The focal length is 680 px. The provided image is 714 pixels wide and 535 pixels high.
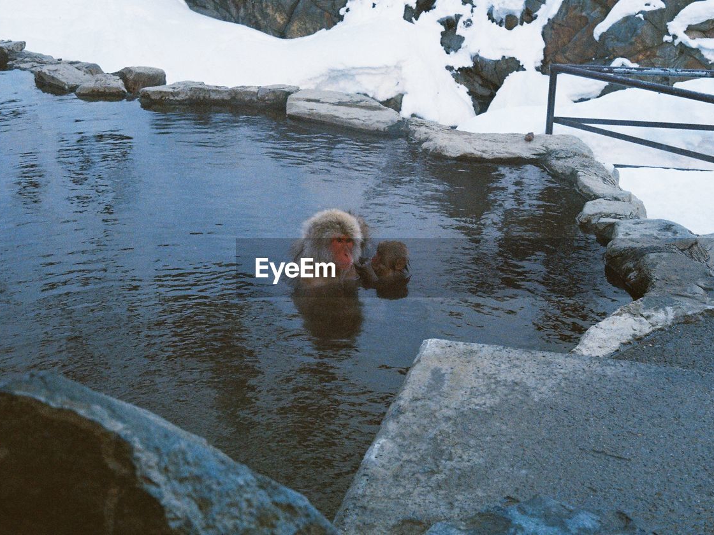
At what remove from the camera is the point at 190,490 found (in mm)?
1057

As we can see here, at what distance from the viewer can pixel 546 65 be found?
12790 mm

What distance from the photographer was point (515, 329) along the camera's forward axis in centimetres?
324

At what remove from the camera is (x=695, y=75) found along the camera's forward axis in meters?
5.53

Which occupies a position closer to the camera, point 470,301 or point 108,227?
point 470,301

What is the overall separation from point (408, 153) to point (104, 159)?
8.86ft

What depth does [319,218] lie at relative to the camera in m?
3.81

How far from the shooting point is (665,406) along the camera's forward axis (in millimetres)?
2158

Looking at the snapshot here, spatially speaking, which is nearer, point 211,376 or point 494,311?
point 211,376

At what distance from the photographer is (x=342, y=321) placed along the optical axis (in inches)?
134

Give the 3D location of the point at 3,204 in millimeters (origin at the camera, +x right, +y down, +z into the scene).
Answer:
(-2507, -445, 4821)

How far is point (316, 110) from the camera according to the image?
23.9 feet

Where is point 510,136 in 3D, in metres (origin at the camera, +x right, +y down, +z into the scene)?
(1.45, -1.24, 6.40)

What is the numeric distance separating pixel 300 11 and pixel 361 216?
10706 mm

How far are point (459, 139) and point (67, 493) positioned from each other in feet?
18.5

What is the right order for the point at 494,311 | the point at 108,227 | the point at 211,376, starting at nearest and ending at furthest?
the point at 211,376 < the point at 494,311 < the point at 108,227

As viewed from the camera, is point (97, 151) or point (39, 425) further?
point (97, 151)

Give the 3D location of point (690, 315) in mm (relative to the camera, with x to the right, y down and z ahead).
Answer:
(1501, 217, 3056)

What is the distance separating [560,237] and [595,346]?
1678 millimetres

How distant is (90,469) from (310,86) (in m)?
10.3

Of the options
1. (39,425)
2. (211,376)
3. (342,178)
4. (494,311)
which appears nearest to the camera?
(39,425)

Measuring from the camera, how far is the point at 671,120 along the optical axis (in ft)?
27.3

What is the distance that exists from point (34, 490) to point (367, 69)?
35.7 ft
